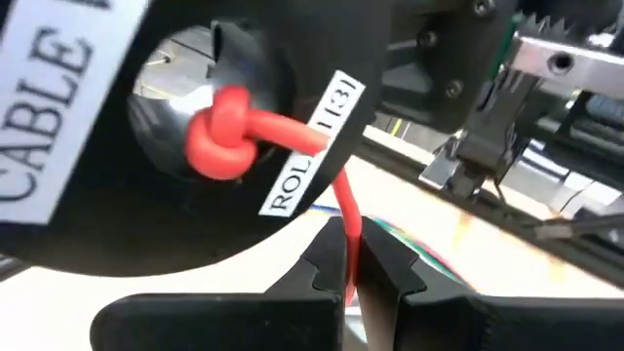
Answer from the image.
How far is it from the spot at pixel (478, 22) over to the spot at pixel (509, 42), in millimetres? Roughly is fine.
16 mm.
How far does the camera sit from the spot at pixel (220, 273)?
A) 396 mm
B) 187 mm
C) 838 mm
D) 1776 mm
A)
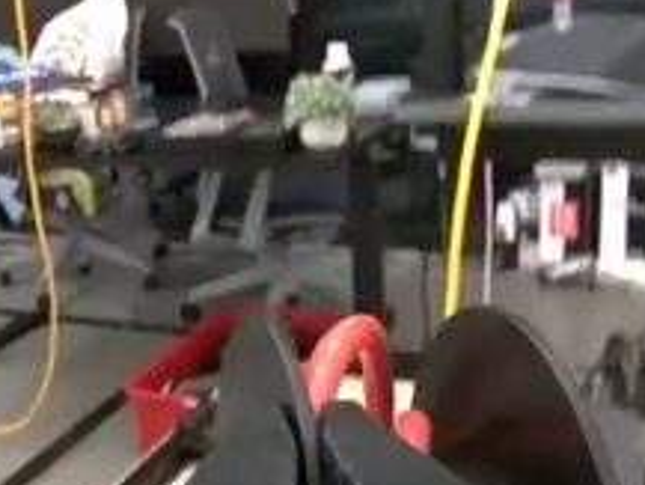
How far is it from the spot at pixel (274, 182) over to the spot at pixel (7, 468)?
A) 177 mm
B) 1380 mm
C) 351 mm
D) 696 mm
B)
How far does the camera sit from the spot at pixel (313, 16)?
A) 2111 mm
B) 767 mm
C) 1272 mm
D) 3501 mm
D)
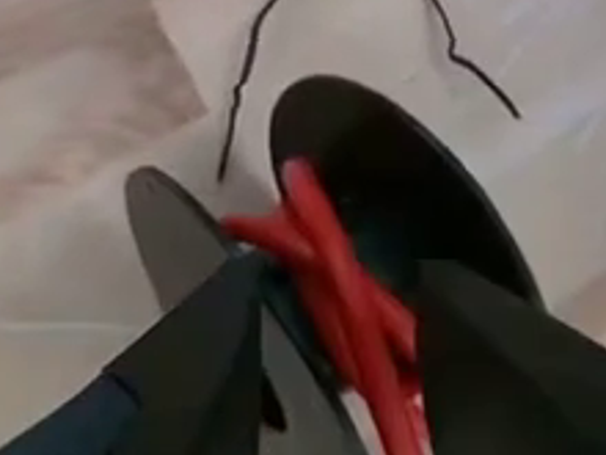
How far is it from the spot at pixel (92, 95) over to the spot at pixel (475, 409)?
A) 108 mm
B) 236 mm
A)
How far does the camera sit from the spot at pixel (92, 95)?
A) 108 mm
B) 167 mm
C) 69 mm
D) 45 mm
B)
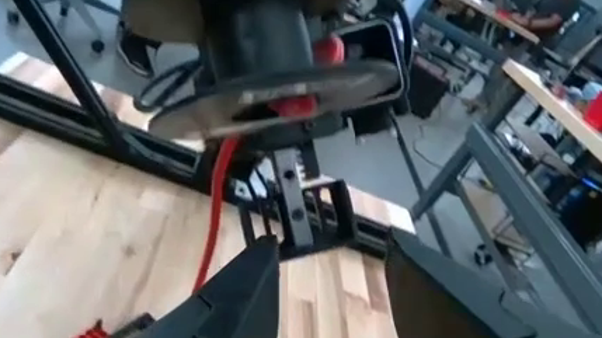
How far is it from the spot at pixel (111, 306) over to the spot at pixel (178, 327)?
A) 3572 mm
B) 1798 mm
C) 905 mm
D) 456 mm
D)
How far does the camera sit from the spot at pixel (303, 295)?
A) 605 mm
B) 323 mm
A)
